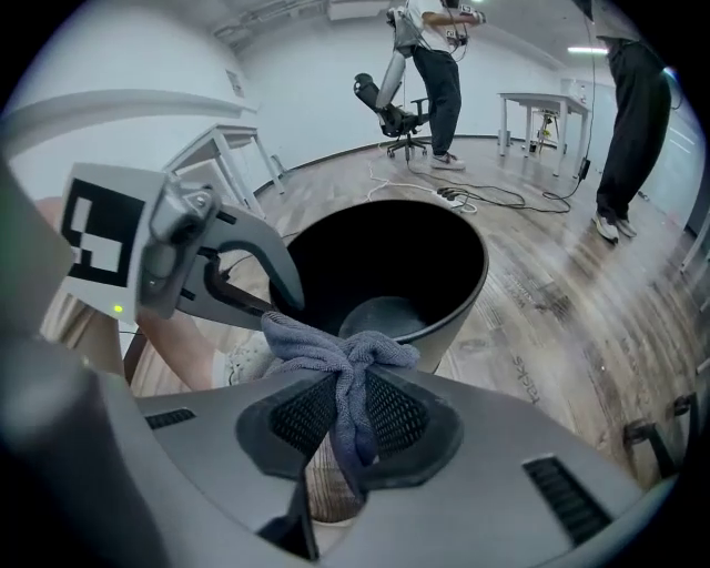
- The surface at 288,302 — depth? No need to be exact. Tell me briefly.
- 6 in, roughly.
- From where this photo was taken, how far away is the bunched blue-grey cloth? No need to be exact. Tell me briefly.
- 4 in.
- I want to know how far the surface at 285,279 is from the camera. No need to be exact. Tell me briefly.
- The depth is 6 in.
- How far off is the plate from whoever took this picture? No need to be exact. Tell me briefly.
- This photo doesn't show any plate.
